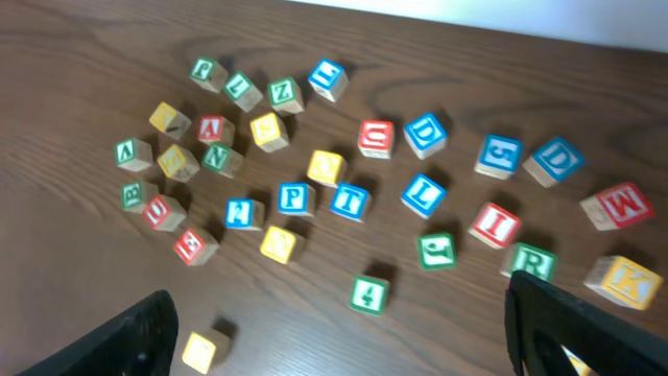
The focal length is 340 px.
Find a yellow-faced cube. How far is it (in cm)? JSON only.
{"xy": [326, 172], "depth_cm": 34.7}
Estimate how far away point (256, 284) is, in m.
0.37
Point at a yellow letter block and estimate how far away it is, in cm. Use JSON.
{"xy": [620, 280], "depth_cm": 26.2}
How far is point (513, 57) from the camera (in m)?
0.35
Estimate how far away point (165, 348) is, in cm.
9.0
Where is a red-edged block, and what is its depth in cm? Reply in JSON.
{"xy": [495, 228], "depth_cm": 29.4}
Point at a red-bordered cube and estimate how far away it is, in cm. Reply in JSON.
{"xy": [618, 208], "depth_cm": 27.3}
